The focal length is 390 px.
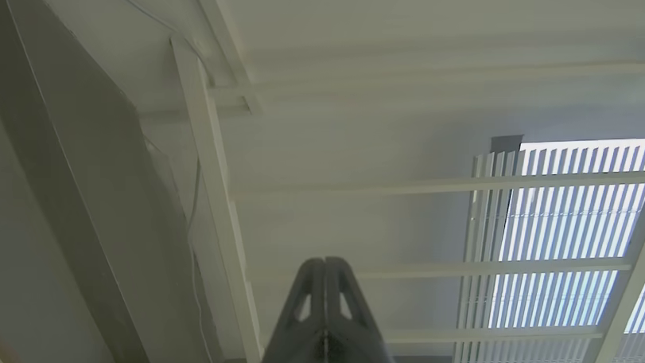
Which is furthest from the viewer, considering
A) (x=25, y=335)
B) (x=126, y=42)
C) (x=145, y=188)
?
(x=145, y=188)

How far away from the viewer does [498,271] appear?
82.8 centimetres

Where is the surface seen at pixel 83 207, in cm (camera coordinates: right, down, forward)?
(-39.9, 4.3, 65.1)

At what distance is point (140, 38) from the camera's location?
2.250 feet

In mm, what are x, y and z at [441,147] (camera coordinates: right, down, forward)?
(316, -88, 1031)

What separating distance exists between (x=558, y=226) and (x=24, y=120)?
111.8 cm

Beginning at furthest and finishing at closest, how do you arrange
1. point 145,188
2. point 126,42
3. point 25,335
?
point 145,188
point 126,42
point 25,335

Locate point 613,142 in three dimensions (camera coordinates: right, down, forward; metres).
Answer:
(0.756, -0.103, 0.989)

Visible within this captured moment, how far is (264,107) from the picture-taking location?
87.3cm

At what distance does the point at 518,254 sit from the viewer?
38.08 inches

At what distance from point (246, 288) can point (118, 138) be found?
1.330ft

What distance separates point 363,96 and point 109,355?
0.763 metres

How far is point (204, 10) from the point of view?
626mm

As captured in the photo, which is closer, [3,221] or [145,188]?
[3,221]

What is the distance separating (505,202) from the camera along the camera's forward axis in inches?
36.71

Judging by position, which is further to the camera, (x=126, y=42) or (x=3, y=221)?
(x=126, y=42)

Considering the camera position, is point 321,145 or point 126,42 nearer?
point 126,42

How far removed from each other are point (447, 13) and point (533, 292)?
748mm

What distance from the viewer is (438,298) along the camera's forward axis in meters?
1.155

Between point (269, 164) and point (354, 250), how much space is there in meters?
0.355

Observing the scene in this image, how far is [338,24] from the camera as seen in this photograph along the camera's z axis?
666mm

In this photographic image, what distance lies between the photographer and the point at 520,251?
0.966m

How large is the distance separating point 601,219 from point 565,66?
465 millimetres
